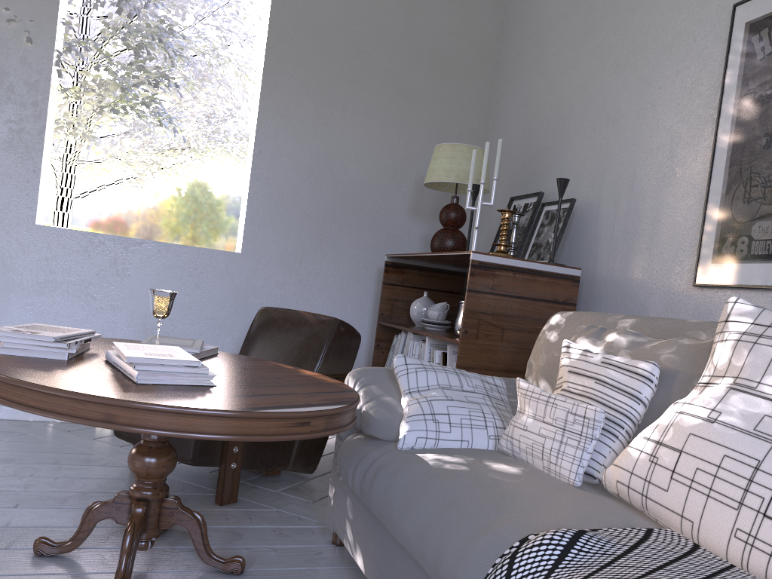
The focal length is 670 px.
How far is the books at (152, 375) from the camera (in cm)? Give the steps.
Edge pixels: (106, 359), (214, 384)
Physical span: about 22.3 cm
Span in the image = sqrt((214 - 106)^2 + (384 - 359)^2) = 111 px
Depth = focal length * physical span / span in the image = 670 * 22.3 / 111 = 134.6 cm
